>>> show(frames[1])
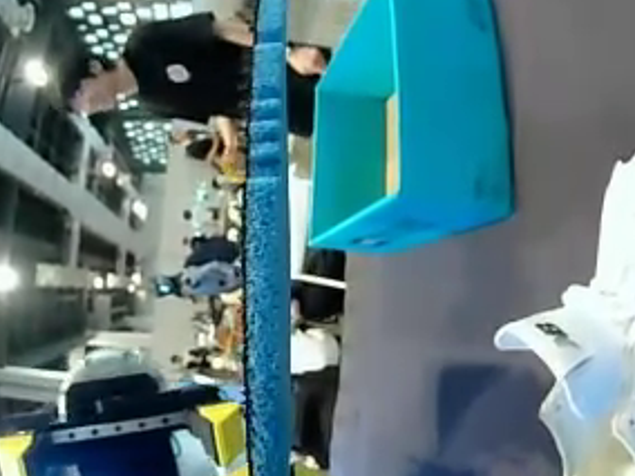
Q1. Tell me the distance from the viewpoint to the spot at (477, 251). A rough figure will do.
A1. Around 54 cm

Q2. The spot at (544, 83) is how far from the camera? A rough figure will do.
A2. Around 43 cm

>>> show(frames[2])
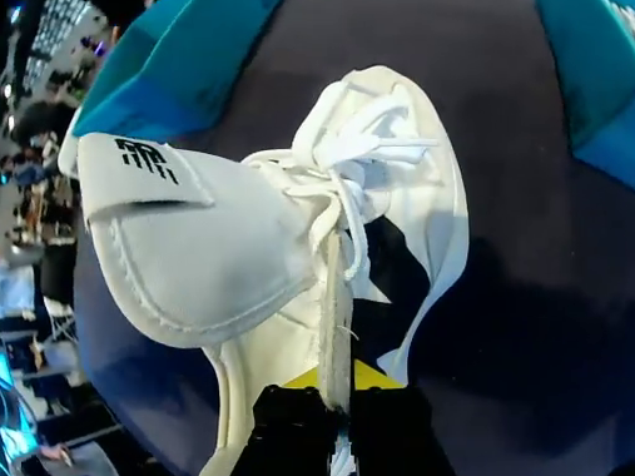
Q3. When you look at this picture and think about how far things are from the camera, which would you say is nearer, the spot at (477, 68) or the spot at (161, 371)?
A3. The spot at (477, 68)

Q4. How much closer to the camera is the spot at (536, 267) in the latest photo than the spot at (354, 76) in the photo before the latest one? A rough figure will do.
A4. 62 cm

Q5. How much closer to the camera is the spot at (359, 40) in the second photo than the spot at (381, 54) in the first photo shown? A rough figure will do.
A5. 45 cm

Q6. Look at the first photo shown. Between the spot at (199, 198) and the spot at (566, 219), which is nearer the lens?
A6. The spot at (566, 219)

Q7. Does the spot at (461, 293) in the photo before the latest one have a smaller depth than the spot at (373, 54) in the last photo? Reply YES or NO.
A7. NO

